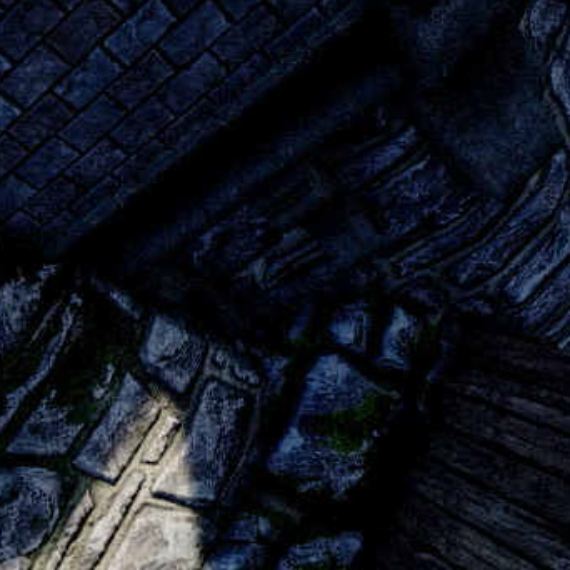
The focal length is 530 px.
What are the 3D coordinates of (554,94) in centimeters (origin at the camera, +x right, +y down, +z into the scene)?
(180, -128, 325)

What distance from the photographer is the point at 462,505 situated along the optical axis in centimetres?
313

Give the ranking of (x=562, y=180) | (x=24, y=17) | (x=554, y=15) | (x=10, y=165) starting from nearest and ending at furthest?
(x=24, y=17) → (x=10, y=165) → (x=554, y=15) → (x=562, y=180)

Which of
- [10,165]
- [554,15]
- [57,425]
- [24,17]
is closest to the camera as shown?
[24,17]

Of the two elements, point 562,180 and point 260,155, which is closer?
point 260,155

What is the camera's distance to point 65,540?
2.76 meters

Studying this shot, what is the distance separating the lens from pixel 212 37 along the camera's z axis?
6.32 feet

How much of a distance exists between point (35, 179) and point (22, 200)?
0.14 m

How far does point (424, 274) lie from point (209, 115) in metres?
1.96

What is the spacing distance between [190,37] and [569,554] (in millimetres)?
2956

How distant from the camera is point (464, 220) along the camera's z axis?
321cm

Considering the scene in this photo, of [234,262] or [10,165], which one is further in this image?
[234,262]

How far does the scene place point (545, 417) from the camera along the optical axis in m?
3.03

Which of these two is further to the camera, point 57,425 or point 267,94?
point 57,425

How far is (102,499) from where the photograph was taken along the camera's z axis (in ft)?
9.28

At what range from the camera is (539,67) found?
2.78 metres

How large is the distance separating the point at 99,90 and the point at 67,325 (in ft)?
3.71

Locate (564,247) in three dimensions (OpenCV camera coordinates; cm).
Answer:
(207, -28, 365)

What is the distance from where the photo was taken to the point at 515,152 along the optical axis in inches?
99.0

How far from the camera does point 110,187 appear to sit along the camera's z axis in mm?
2377

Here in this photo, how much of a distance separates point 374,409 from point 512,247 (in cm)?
144

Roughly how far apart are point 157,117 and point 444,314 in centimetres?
242

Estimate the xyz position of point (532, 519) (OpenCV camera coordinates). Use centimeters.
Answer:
(136, 126, 282)
